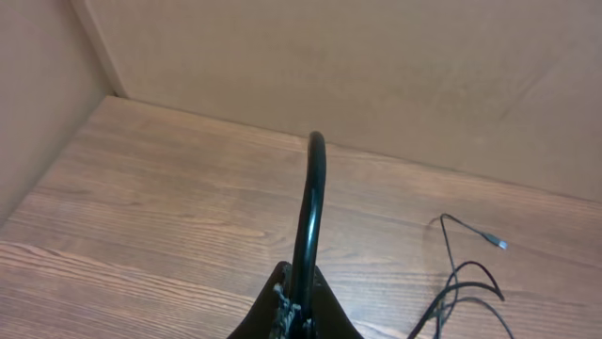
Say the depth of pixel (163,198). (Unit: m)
0.622
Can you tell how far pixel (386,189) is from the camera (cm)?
69.0
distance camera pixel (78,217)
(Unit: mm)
580
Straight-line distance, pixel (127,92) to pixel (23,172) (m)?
0.274
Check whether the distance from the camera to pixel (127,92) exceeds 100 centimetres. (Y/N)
N
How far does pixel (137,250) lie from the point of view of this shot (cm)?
56.0
